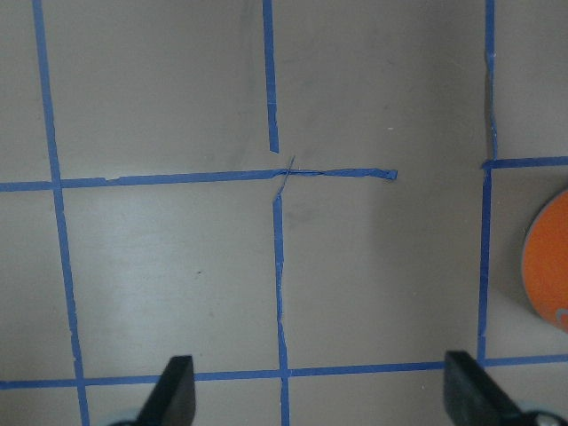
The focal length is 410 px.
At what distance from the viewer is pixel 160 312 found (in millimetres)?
481

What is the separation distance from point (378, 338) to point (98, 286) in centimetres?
33.3

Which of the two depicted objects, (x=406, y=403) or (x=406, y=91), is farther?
(x=406, y=403)

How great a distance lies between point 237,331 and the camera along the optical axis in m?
0.486

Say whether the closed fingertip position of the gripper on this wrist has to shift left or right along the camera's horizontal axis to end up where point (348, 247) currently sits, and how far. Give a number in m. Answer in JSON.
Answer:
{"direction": "right", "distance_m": 0.060}

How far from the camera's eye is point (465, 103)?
451mm

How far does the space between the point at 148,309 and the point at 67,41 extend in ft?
1.005

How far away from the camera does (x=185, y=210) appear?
46.4 cm

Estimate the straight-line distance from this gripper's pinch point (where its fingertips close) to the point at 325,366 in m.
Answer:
0.357

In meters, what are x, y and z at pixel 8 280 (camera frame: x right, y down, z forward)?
(-0.319, 0.077, 0.473)

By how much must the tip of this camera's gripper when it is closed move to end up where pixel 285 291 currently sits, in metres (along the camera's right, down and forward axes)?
(-0.012, 0.032, 0.319)

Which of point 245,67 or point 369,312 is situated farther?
point 369,312

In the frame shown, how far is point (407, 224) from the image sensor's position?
1.541 feet

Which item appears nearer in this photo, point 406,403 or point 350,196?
point 350,196

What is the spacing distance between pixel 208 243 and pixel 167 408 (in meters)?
0.360

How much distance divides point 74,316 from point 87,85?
0.861ft

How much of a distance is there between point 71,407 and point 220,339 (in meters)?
0.203

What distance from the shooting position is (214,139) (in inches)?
17.84

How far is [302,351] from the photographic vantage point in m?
0.490

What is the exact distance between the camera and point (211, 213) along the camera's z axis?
465mm

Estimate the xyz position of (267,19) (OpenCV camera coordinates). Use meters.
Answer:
(-0.019, -0.206, 0.436)

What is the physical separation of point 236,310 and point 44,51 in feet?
1.154

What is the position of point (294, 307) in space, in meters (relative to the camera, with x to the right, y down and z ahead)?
(0.011, 0.109, 0.482)

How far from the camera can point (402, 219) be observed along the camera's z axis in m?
0.469

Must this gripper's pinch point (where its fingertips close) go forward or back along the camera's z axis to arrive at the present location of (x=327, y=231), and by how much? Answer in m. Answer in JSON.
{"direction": "forward", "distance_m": 0.309}
